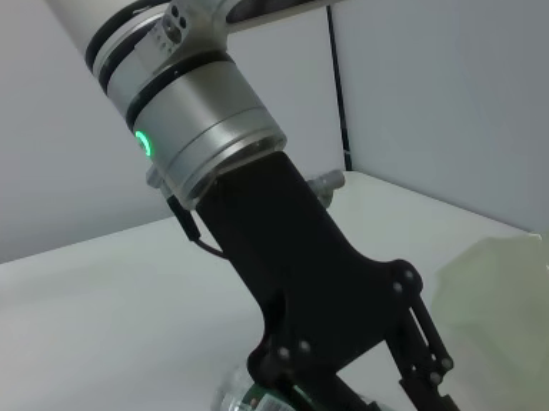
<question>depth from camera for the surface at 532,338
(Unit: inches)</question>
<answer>Roughly 21.5in.</answer>
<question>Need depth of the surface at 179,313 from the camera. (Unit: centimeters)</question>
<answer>Estimated at 67.8cm.</answer>
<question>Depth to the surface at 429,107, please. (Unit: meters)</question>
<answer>Close to 0.824m.</answer>
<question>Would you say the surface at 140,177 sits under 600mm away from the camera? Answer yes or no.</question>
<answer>no</answer>
